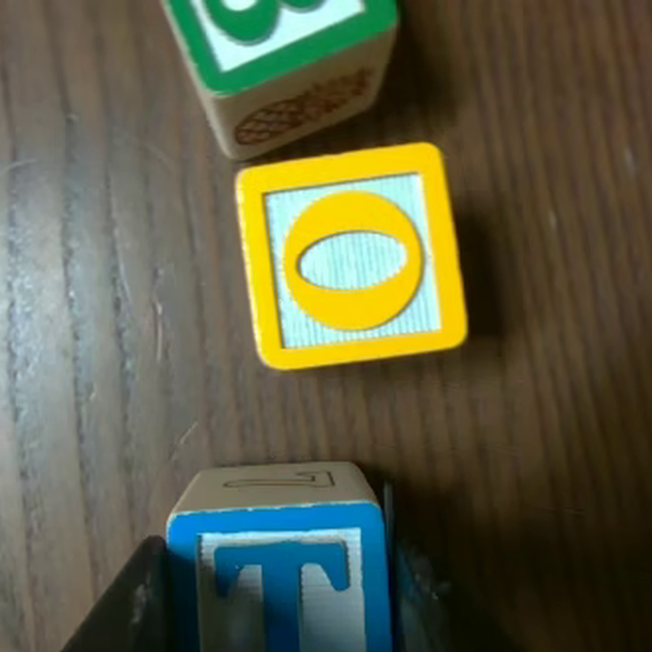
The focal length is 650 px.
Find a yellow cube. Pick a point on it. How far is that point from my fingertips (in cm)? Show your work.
Where the fingertips would meet: pixel (262, 589), depth: about 9.5 cm
Yellow cube: pixel (351, 250), depth: about 9.1 cm
Ahead = object depth - fingertip depth = 9.1 - 9.5 = -0.4 cm
Right of the fingertips: about 1.3 cm
Down from the fingertips: about -4.9 cm
Distance = sqrt(ahead^2 + right^2 + down^2) = sqrt((-0.4)^2 + 1.3^2 + (-4.9)^2) = 5.1 cm
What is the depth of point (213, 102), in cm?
9.4
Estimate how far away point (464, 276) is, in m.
0.119
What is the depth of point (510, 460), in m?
0.118
